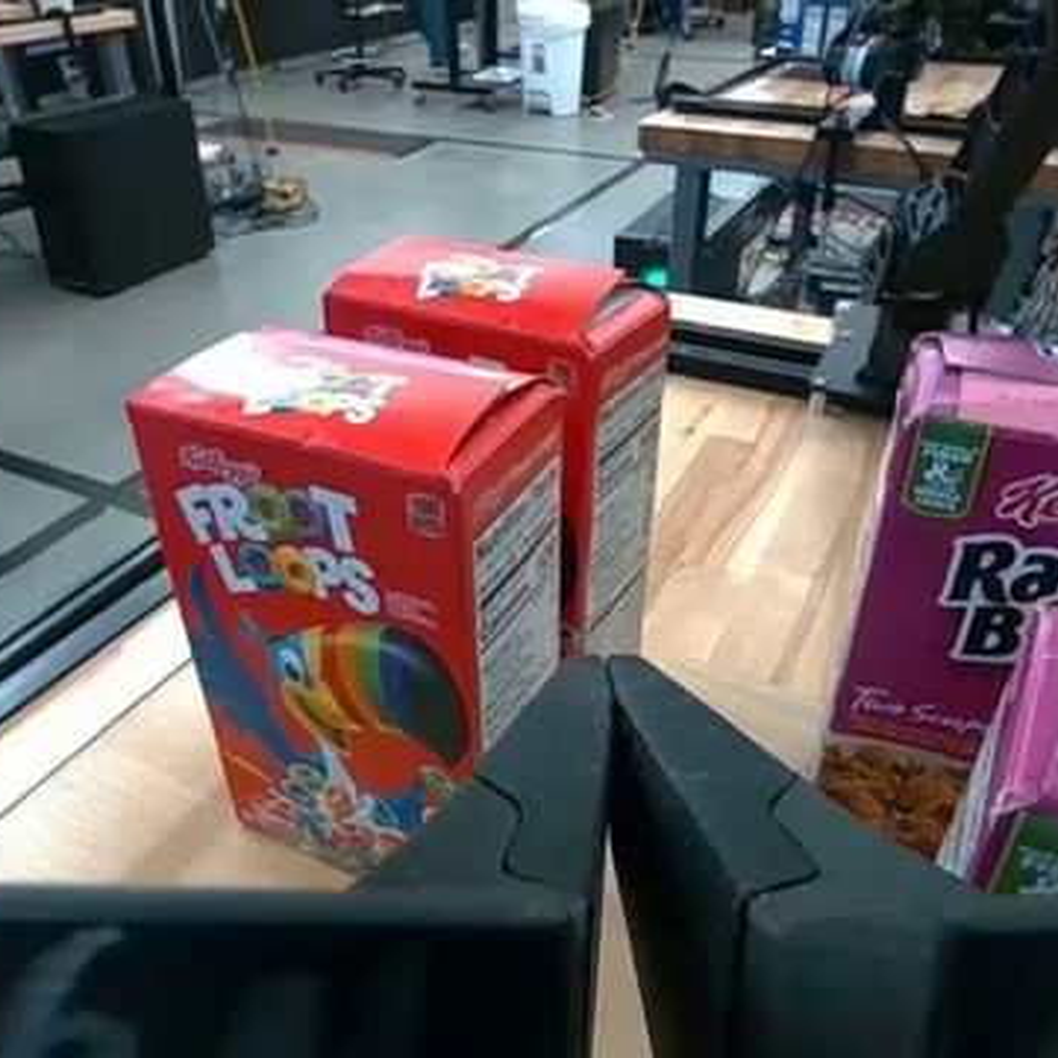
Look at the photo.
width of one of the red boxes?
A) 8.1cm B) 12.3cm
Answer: A) 8.1cm
